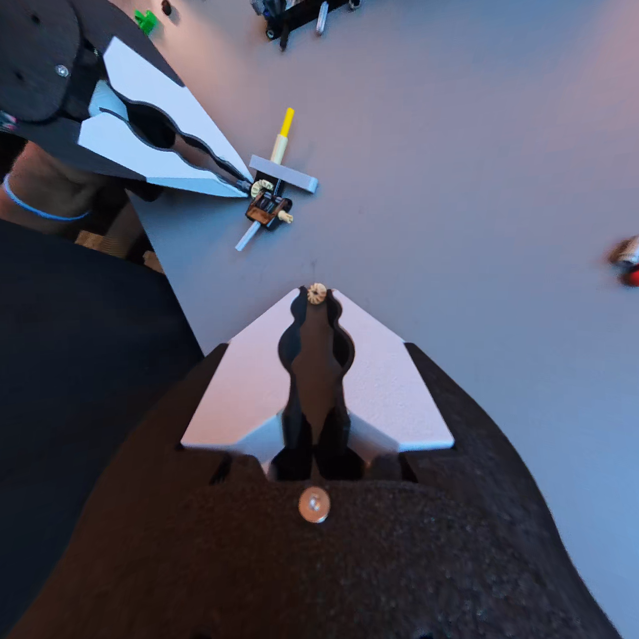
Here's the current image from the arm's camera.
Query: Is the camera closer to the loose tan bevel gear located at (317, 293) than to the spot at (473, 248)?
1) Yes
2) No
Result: 2)
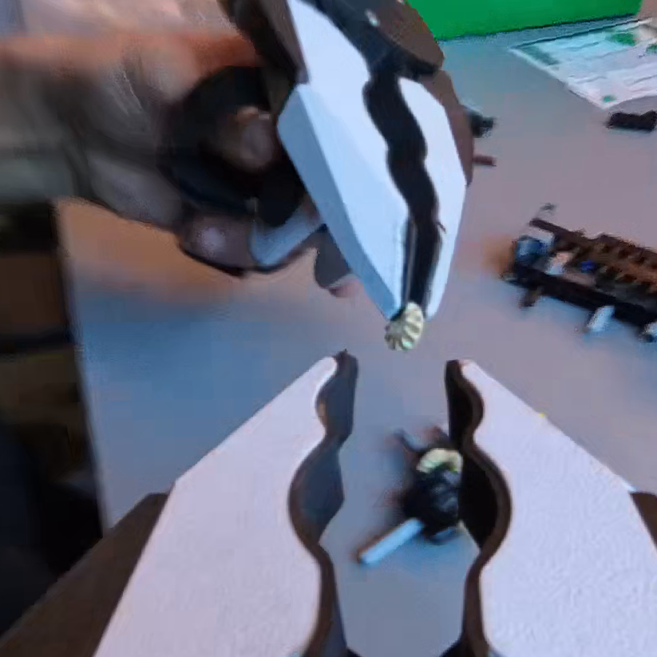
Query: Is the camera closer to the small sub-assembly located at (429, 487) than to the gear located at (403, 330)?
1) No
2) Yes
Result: 1)
